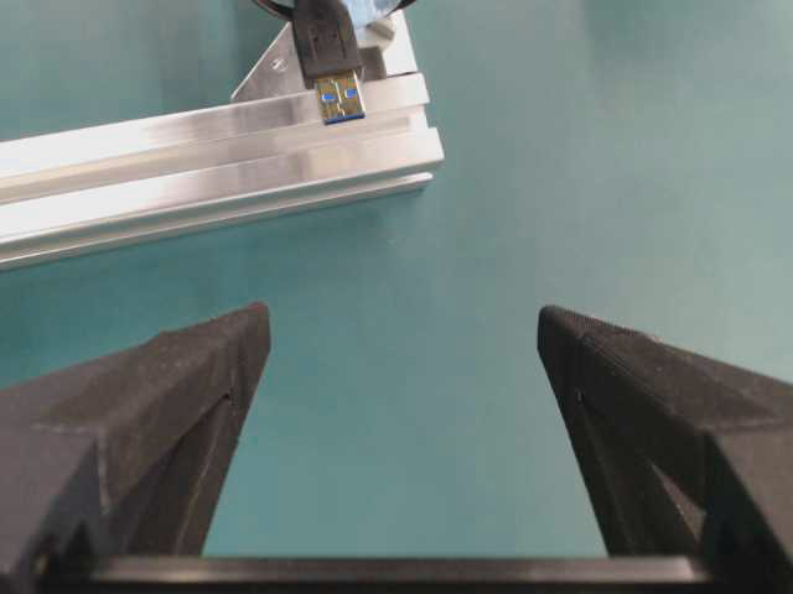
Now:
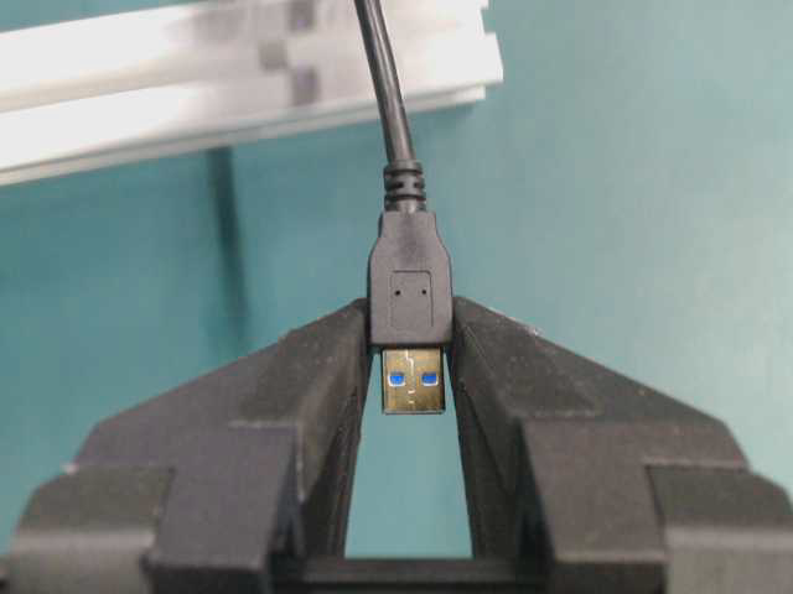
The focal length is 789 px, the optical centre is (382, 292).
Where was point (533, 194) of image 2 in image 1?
[479, 260]
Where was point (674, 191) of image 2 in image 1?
[596, 255]
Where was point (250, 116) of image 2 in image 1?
[247, 195]
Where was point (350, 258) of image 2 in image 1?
[329, 316]
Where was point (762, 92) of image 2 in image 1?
[660, 175]
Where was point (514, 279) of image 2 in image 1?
[468, 330]
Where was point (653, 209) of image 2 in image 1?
[580, 270]
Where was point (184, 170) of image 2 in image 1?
[190, 247]
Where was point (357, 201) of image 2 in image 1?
[334, 269]
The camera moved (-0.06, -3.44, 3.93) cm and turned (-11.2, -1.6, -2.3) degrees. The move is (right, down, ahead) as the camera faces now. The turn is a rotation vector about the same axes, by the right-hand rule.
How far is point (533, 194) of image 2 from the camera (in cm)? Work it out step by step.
Match in image 1: (479, 260)
Lens distortion: small
Without the rotation = (479, 260) rotated by (11.2, 1.6, 2.3) degrees = (509, 106)
Shift in y = 106 - 194 = -88 px
Pixels from centre = 106 - 292 = -186 px
Depth = (focal length * move down - pixels from centre * move ahead) / shift = (789 * (-3.44) - (-186) * 3.93) / (-88) = (-2714.16 - (-730.98)) / (-88) = -1983.18 / (-88) = 22.5 cm
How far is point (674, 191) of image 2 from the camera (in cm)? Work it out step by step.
Match in image 1: (596, 255)
Lens distortion: small
Without the rotation = (596, 255) rotated by (11.2, 1.6, 2.3) degrees = (631, 106)
Shift in y = 106 - 191 = -85 px
Pixels from centre = 106 - 292 = -186 px
Depth = (focal length * move down - pixels from centre * move ahead) / shift = (789 * (-3.44) - (-186) * 3.93) / (-85) = (-2714.16 - (-730.98)) / (-85) = -1983.18 / (-85) = 23.3 cm
